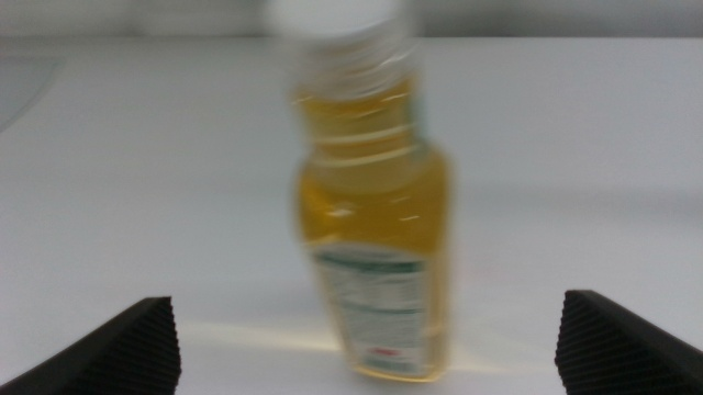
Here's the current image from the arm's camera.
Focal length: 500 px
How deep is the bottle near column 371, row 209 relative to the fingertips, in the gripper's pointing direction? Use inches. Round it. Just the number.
2
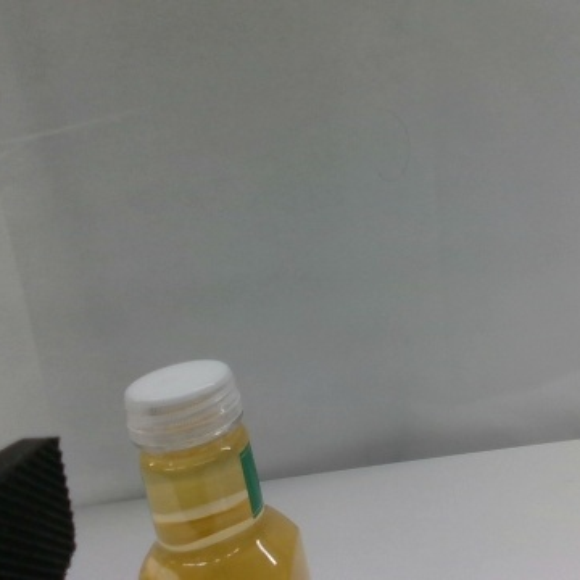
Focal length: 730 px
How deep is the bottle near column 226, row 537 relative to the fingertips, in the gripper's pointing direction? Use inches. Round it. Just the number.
4
